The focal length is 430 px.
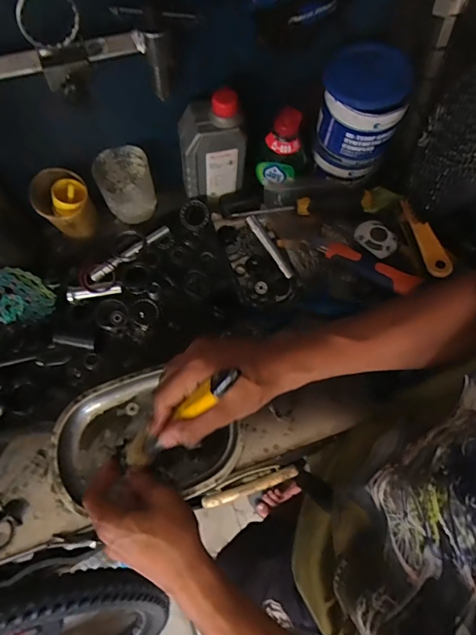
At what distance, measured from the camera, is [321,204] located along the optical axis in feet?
2.057

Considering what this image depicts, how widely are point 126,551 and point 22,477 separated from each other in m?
0.217

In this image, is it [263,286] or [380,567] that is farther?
[263,286]

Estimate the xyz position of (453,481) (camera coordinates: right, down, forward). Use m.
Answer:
(0.130, 0.099, 0.260)

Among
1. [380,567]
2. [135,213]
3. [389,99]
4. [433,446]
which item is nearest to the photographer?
[433,446]

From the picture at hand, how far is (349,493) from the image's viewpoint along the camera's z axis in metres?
0.405

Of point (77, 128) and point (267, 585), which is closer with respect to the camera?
point (77, 128)

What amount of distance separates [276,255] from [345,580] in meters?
0.393

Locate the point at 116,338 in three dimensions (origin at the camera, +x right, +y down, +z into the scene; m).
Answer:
(-0.162, 0.028, 0.574)

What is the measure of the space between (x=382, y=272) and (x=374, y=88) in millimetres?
218

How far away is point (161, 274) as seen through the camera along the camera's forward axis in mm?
594

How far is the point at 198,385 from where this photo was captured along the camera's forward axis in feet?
1.248

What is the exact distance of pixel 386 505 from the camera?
33.9 centimetres

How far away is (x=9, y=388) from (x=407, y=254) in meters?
0.542

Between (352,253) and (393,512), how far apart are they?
0.346 metres

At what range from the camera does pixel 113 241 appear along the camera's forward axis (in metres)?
0.588

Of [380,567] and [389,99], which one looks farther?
[389,99]

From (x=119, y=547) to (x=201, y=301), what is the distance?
312 mm

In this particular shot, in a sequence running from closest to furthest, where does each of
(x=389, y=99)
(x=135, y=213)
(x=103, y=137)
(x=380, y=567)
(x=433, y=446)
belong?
(x=433, y=446)
(x=380, y=567)
(x=389, y=99)
(x=103, y=137)
(x=135, y=213)

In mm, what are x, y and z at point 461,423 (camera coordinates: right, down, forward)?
(149, 71, 287)

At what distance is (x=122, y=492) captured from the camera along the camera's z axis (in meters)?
0.409

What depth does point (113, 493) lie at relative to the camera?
41.0cm

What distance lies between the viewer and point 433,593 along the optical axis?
26.8cm
